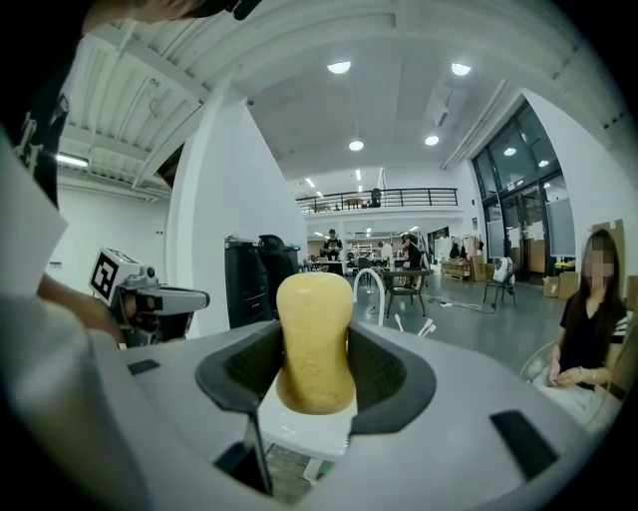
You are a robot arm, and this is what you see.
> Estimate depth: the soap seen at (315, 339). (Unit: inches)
3.3
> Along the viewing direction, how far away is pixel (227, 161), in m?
0.882
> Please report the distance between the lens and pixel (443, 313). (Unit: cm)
173.8
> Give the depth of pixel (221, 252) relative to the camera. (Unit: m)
0.889
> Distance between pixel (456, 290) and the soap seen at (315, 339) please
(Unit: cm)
411.2
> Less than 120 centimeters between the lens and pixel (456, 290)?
No.
